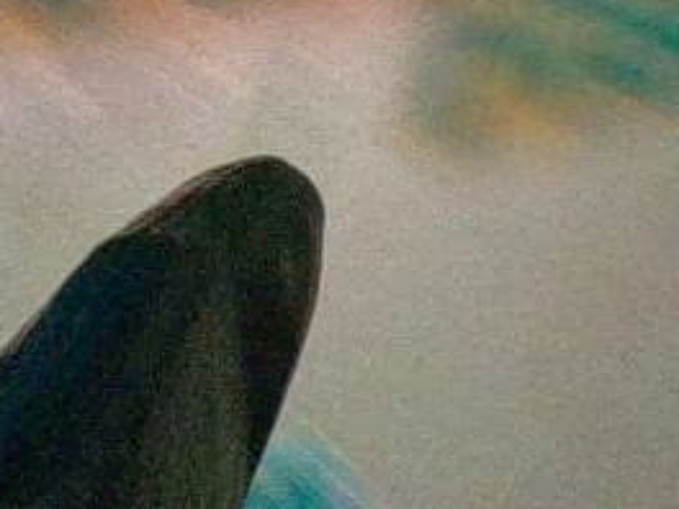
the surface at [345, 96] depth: 19.2 centimetres.
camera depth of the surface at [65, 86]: 18.3 centimetres.
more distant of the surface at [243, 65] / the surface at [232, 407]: The surface at [243, 65].
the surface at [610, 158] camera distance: 21.0 centimetres.
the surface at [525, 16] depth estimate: 18.8 centimetres.
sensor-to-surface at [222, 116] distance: 19.1 centimetres.
